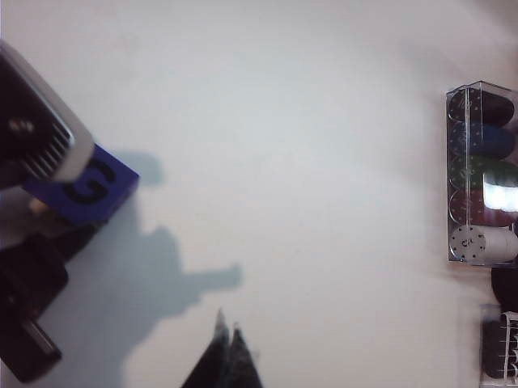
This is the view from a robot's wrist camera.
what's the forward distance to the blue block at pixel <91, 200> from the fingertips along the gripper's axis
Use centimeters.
~14.2 centimeters
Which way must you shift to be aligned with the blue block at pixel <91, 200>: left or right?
left
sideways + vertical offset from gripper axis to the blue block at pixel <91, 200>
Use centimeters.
left: 10.8 centimeters, down: 5.0 centimeters
